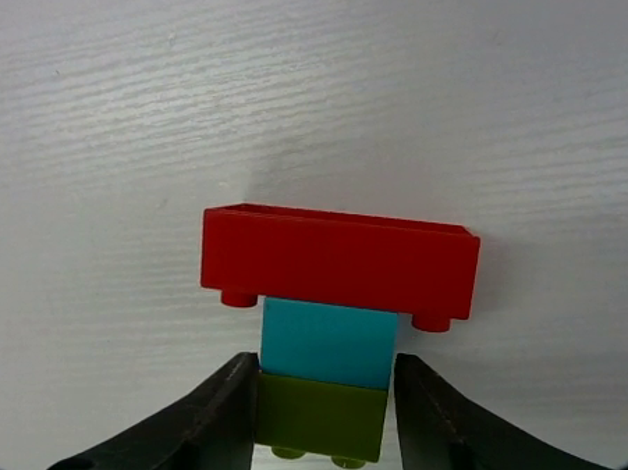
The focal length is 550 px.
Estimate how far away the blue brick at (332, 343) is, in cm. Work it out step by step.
Actual size ≈ 3.1 cm
Endpoints: (262, 335), (393, 351)
Apparent size = √((393 - 262)² + (351 - 335)²) = 132 px
Distance from the camera = focal length · actual size / apparent size = 550 · 3.1 / 132 = 12.9 cm
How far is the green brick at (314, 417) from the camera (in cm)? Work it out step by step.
Actual size ≈ 3.1 cm
Endpoints: (256, 409), (382, 427)
Apparent size = √((382 - 256)² + (427 - 409)²) = 127 px
Distance from the camera = focal length · actual size / apparent size = 550 · 3.1 / 127 = 13.4 cm
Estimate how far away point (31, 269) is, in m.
0.170
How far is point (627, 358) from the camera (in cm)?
14.9
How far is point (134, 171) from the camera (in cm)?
15.9
